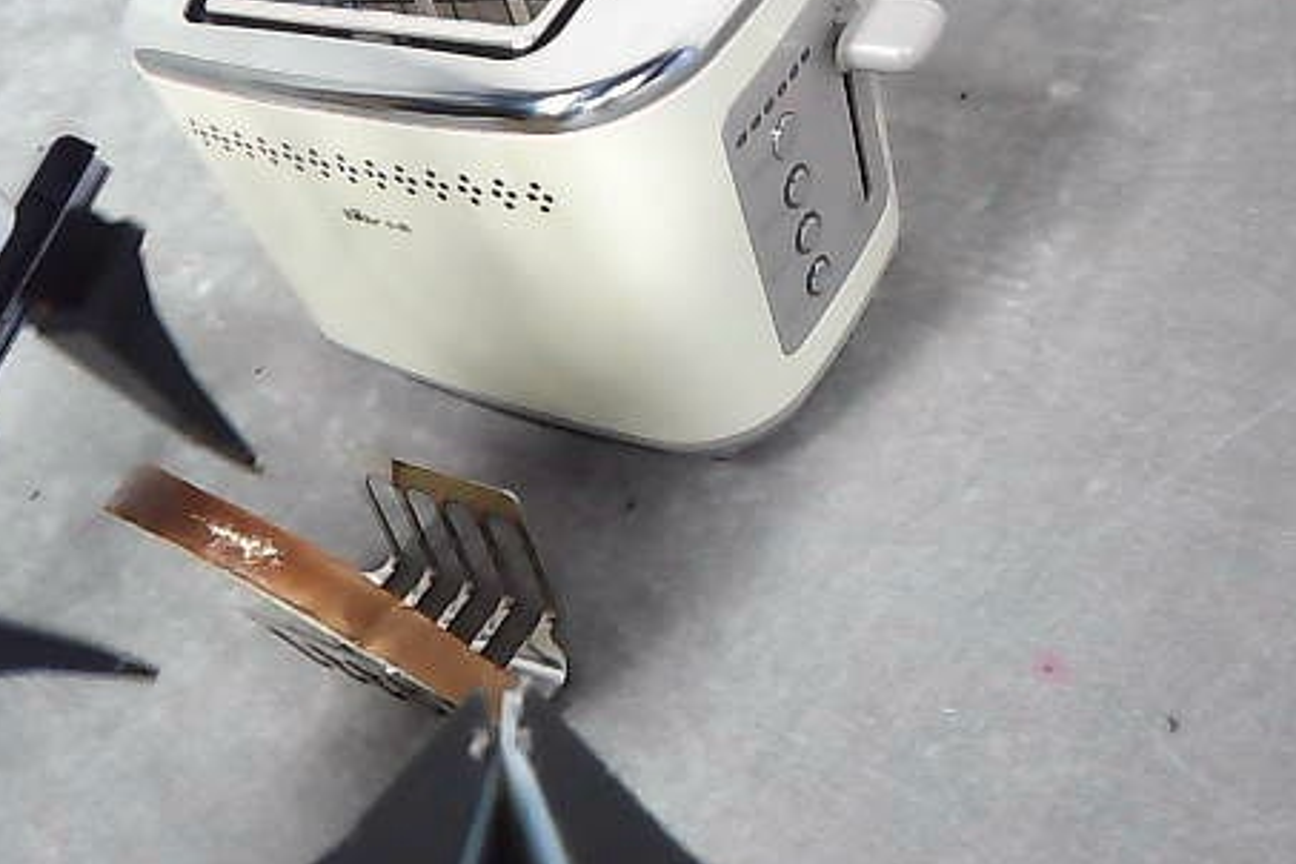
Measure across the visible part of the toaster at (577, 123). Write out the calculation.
Real size ≈ 25.0 cm
Opposite edges: (175, 123), (885, 123)
Size in the image = 885 - 175 = 710 px
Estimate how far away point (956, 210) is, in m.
0.52
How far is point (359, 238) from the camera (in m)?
0.47
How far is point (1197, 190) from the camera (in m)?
0.48
